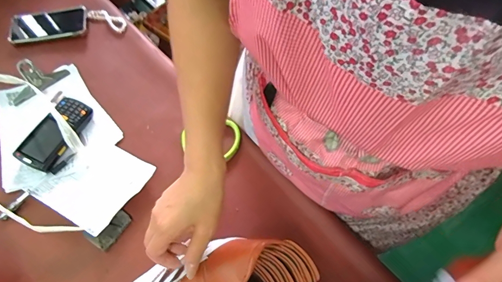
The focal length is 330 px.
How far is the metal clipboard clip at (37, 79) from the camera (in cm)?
64.4
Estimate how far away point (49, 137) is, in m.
0.582
